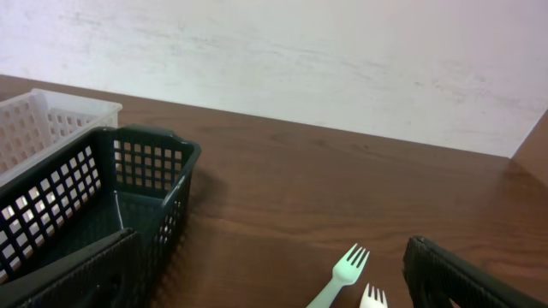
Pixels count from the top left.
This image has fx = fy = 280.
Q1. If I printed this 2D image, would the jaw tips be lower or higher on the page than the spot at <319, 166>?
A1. lower

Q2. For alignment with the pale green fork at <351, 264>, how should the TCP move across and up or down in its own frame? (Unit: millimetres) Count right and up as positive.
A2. 85, -163

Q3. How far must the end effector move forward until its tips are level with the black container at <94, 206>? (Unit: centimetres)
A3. 18.7

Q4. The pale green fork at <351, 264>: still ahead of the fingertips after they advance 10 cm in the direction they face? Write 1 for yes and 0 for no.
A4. 1

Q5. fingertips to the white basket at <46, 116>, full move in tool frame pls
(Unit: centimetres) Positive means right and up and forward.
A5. -29.8, -3.6, 27.6

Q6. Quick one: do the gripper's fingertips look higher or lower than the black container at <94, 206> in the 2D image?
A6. lower

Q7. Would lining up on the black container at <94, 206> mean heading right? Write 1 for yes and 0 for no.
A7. 0

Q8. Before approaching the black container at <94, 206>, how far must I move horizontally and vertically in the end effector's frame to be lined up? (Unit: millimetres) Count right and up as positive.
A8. -203, -115

